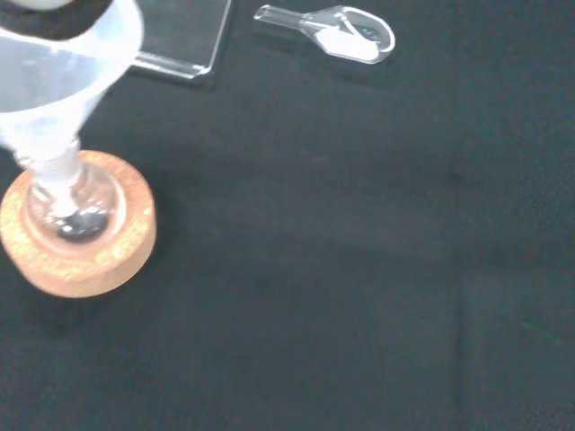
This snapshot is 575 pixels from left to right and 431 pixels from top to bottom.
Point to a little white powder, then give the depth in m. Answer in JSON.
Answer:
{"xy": [349, 42], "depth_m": 0.429}

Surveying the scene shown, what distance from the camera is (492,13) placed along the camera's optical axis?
1.566 feet

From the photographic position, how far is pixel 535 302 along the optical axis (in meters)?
0.358

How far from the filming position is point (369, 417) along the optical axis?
1.013ft

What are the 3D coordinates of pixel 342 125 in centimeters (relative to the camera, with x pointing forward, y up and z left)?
(39.8, 6.6, -3.8)

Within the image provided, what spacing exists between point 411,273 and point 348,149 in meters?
0.099

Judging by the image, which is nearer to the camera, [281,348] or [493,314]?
[281,348]

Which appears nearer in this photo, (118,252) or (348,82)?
(118,252)

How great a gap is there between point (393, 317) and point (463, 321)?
1.75 inches

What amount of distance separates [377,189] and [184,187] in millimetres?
131

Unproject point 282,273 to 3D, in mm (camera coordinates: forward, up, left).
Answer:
(339, -35, 5)

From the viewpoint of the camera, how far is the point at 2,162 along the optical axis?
343 mm

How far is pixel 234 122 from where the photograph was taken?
1.262 feet

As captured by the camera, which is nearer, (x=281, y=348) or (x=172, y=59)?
(x=281, y=348)

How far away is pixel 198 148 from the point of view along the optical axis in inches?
14.58

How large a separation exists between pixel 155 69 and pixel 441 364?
0.906 feet

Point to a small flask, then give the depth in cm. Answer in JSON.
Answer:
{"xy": [73, 202], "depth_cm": 27.4}

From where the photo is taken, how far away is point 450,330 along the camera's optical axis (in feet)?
1.114

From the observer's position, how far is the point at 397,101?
0.416 metres
